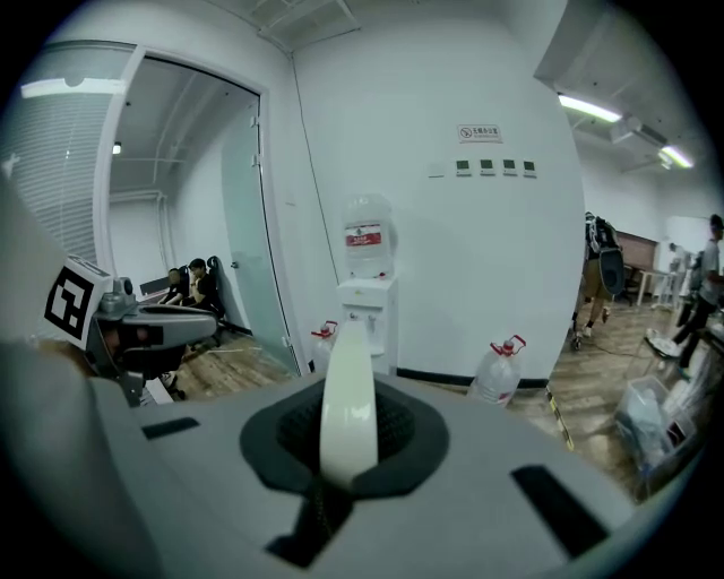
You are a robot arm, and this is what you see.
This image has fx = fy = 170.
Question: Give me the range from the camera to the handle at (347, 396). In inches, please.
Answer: 2.8 inches, roughly.

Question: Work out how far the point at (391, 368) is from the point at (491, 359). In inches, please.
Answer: I get 24.1 inches.

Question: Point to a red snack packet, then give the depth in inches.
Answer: I can't find the red snack packet in this picture.

